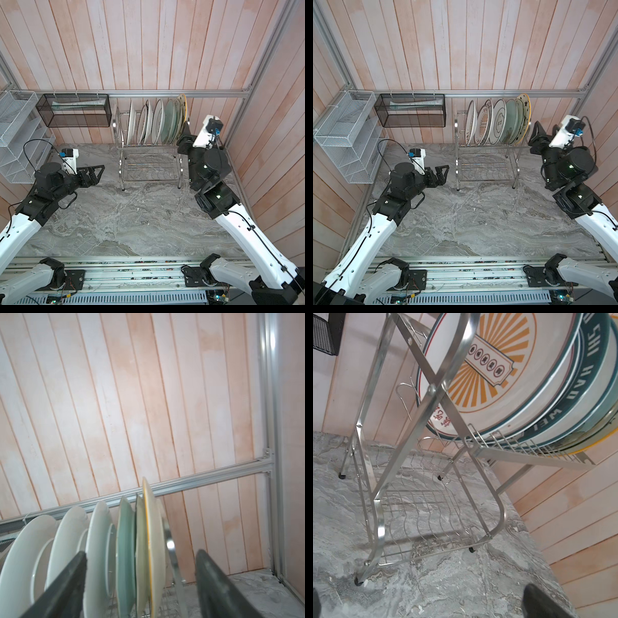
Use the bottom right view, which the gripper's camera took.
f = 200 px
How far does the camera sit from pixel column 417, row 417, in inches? 8.3
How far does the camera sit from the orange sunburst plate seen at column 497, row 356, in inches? 10.5
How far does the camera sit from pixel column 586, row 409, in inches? 11.3
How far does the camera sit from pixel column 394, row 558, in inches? 15.5
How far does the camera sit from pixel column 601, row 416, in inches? 12.4
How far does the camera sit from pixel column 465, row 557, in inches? 20.3
